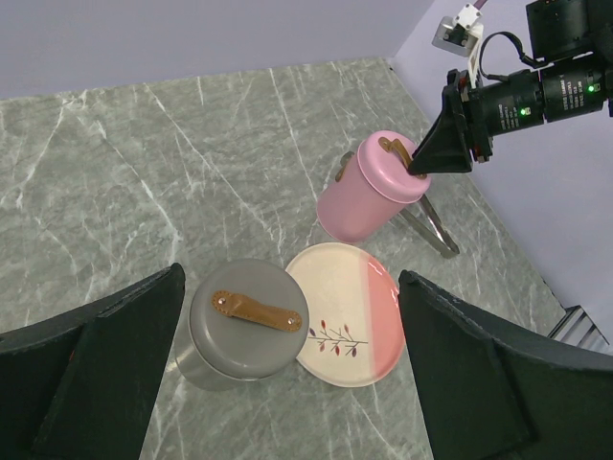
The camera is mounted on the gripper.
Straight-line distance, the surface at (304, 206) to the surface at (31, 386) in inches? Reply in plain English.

Between the surface at (304, 206) and the surface at (31, 386), the distance is 22 in.

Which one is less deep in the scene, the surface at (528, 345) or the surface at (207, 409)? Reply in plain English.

In the comparison between the surface at (528, 345) and the surface at (207, 409), the closer to the camera is the surface at (528, 345).

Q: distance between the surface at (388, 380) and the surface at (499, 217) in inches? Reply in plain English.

A straight line from the surface at (388, 380) to the surface at (499, 217) would be 19 in long.

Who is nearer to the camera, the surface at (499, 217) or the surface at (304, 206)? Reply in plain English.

Looking at the surface at (499, 217) and the surface at (304, 206), what sits nearer the lens is the surface at (304, 206).

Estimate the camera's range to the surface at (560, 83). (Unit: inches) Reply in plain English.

The estimated depth of the surface at (560, 83) from the camera is 14 in.

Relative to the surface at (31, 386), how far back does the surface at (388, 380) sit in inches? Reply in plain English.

From the viewpoint, the surface at (388, 380) is farther than the surface at (31, 386) by approximately 18 in.

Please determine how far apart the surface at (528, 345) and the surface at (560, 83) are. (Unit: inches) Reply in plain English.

Going straight from the surface at (528, 345) to the surface at (560, 83) covers 15 in.

